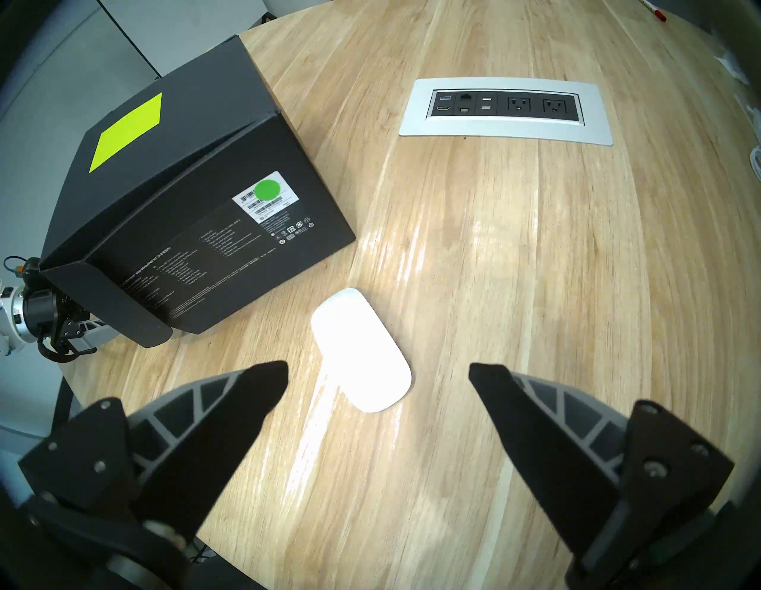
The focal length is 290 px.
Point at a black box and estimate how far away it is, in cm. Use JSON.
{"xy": [194, 201], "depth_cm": 18.0}
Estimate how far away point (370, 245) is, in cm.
29.6
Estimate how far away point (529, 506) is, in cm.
17.8
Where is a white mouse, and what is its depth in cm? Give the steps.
Location: (363, 357)
Edge pixels: (324, 302), (392, 404)
Size in the image = √((392 − 324)² + (404 − 302)²) = 123 px
Physical size ≈ 11.2 cm
Depth = focal length × physical size ÷ size in the image = 290 × 11.2 ÷ 123 = 26.4 cm
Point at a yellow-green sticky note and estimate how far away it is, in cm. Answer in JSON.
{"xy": [144, 117], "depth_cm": 20.4}
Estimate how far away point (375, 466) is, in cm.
21.7
